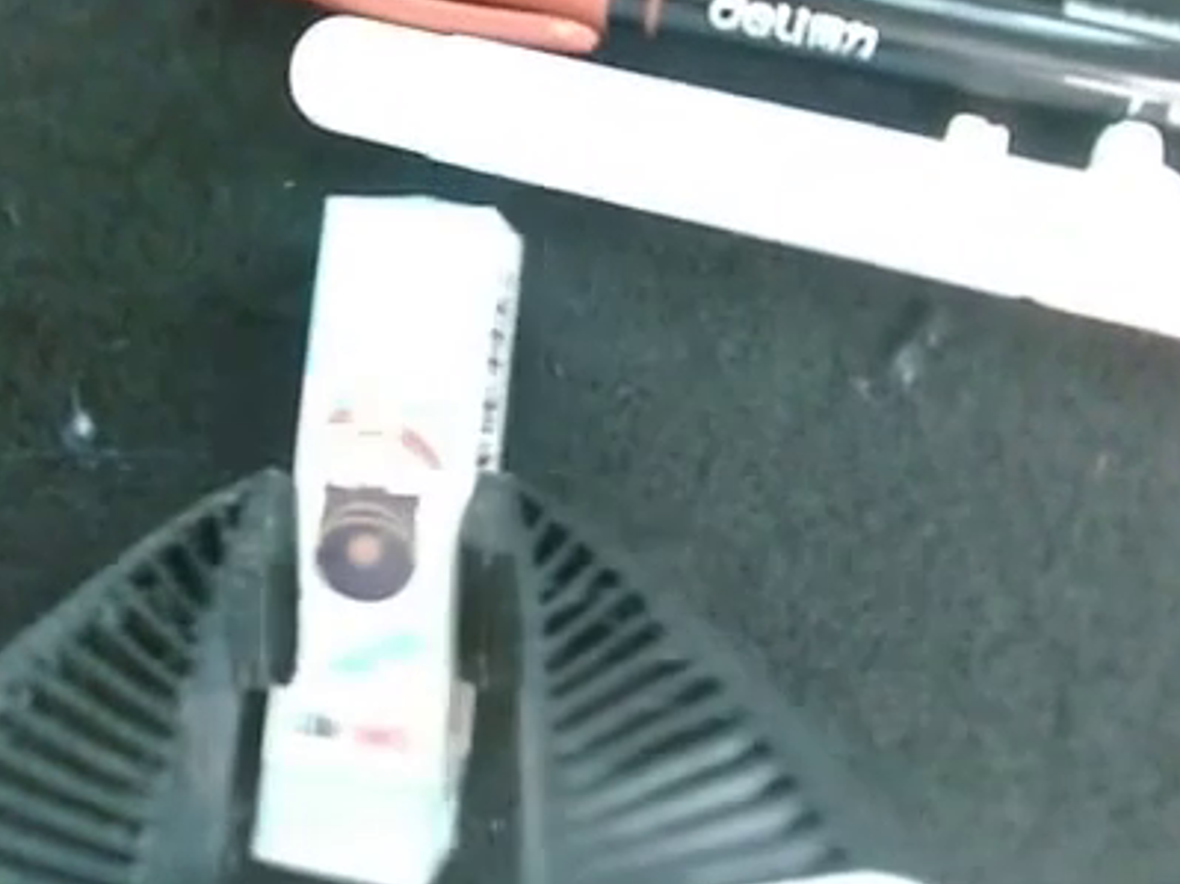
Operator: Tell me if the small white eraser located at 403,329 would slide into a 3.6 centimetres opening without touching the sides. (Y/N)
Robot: Y
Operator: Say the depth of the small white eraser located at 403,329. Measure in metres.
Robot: Roughly 0.129 metres
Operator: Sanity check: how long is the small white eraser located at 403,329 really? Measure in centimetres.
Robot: Roughly 6.4 centimetres
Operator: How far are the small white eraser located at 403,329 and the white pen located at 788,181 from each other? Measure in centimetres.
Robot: Roughly 3.9 centimetres
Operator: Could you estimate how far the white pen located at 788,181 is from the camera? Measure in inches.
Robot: Roughly 5.0 inches
